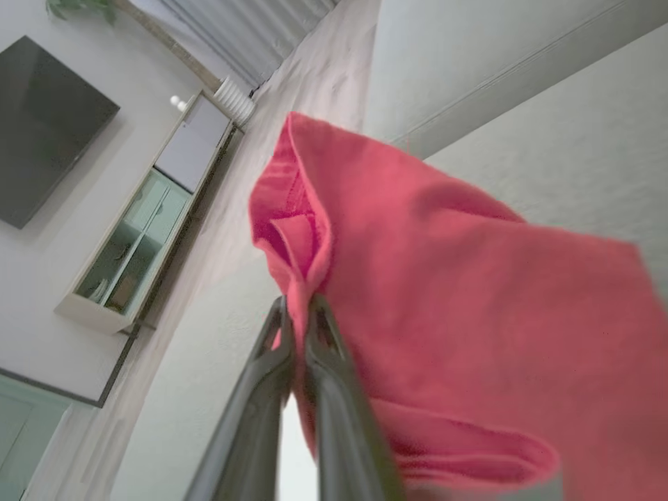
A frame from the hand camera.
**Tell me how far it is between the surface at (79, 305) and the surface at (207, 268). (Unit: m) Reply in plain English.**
I'd say 0.76 meters.

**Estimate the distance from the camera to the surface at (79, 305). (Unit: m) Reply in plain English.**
It's 1.77 meters away.

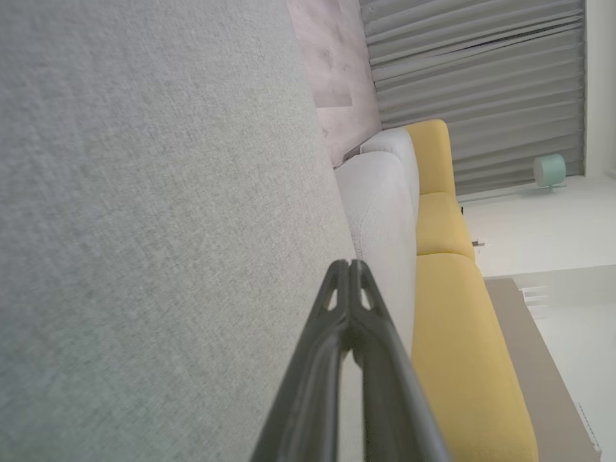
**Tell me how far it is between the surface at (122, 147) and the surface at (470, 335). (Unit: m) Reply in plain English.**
I'd say 1.16 meters.

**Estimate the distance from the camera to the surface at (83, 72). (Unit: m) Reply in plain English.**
It's 0.13 meters away.

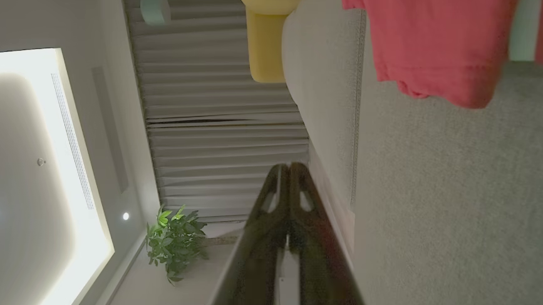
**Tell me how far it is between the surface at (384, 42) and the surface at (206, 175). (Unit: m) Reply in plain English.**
I'd say 4.05 meters.

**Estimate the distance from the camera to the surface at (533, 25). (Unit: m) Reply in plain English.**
It's 0.11 meters away.

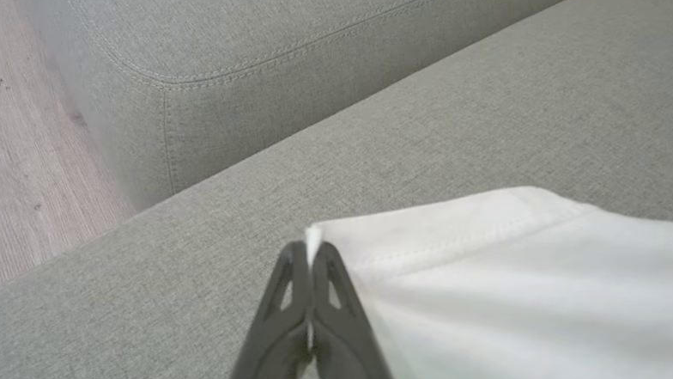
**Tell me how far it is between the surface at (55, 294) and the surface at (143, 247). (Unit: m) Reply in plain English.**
I'd say 0.05 meters.

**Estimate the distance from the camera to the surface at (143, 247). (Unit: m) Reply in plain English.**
It's 0.20 meters away.

